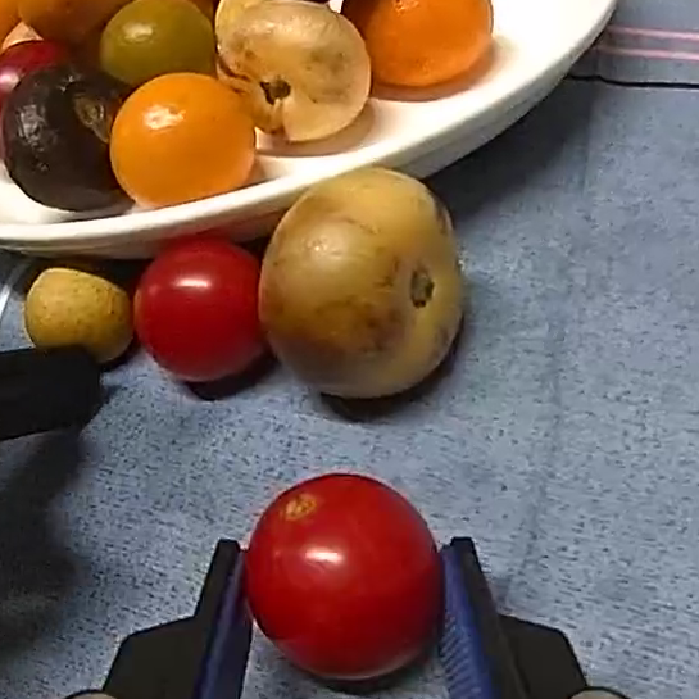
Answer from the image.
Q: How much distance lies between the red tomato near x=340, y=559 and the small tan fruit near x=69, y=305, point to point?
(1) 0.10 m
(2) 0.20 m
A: (1) 0.10 m
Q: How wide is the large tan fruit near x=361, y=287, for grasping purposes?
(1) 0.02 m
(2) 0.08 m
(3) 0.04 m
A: (3) 0.04 m
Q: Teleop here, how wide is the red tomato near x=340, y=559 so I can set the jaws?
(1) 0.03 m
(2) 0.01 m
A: (1) 0.03 m
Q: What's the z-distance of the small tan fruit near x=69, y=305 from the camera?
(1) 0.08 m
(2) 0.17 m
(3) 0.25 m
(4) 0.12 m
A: (2) 0.17 m
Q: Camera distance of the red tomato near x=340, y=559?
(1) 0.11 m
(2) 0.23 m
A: (1) 0.11 m
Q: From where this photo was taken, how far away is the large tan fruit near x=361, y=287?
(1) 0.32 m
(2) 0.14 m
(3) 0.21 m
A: (2) 0.14 m
